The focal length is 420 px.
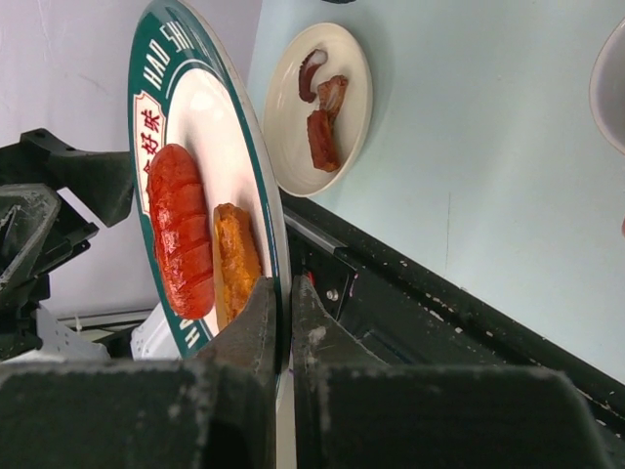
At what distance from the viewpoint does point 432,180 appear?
15.43 inches

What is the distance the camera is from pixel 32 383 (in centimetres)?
3.2

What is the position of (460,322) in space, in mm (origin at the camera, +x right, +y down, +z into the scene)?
(129, 78, 376)

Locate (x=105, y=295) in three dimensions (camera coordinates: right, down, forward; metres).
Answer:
(-0.376, 0.111, 0.738)

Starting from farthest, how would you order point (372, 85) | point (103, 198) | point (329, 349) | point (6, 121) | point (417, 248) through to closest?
point (6, 121) → point (372, 85) → point (417, 248) → point (103, 198) → point (329, 349)

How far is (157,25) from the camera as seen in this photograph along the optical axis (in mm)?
186

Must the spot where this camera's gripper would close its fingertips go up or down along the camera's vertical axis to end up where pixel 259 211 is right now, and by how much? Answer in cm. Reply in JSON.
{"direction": "up", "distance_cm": 2.6}

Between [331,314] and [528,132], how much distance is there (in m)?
0.271

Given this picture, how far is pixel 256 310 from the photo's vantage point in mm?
106

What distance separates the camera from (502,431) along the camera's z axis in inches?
1.25

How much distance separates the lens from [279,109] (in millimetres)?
559

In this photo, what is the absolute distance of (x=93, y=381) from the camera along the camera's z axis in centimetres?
3.2

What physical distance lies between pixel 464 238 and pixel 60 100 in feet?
1.886

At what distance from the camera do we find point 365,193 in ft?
1.509

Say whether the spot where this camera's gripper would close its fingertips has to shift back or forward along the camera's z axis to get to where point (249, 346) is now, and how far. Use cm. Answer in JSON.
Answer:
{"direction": "back", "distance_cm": 6.6}

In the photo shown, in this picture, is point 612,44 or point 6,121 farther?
point 6,121

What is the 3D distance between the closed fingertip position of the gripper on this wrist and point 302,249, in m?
0.375

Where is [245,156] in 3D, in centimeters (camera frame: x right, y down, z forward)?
(-2.6, -3.0, 15.9)

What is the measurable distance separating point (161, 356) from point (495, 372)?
0.564m

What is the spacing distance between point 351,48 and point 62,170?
0.314m

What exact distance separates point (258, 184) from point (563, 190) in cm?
26.8

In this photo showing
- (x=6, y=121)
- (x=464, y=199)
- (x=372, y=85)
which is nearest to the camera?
(x=464, y=199)

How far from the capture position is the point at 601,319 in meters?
0.289

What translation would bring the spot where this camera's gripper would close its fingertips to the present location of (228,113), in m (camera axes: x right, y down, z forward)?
(-0.024, -0.066, 0.016)

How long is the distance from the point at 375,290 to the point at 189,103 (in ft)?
0.979

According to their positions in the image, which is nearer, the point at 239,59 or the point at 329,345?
the point at 329,345
